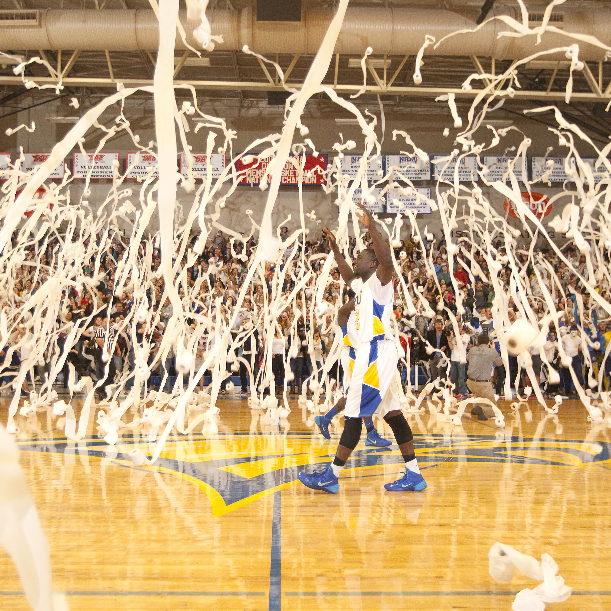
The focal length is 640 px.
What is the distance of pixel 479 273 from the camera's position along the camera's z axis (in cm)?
679

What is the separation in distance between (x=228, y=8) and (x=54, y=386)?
7798 millimetres

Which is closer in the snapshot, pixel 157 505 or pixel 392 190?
pixel 157 505

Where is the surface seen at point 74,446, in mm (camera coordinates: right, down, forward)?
(-1899, 1161, 5217)

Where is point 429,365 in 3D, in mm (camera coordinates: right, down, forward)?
(2012, 968, 10310)

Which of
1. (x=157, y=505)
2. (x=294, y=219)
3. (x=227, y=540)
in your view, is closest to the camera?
(x=227, y=540)

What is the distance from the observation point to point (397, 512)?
132 inches

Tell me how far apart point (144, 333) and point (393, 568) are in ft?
12.5

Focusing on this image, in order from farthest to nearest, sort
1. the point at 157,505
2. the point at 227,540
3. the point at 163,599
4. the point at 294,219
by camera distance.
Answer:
the point at 294,219 > the point at 157,505 > the point at 227,540 > the point at 163,599

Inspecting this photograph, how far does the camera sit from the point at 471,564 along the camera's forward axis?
2569 millimetres

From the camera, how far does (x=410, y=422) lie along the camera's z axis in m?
6.93

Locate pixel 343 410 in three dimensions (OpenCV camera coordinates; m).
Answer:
(0.32, 0.89, 5.37)

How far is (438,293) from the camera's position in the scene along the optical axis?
10292mm

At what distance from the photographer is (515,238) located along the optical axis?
582 inches

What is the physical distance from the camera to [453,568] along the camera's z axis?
2512 millimetres

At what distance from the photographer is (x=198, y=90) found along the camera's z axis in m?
16.3

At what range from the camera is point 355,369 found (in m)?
3.72

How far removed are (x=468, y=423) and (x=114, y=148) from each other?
41.3ft

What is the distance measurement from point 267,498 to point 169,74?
2.85m

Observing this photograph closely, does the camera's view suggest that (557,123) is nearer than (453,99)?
No

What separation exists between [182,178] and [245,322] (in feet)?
14.1

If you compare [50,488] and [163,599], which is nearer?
[163,599]

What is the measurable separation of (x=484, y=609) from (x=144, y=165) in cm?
1484
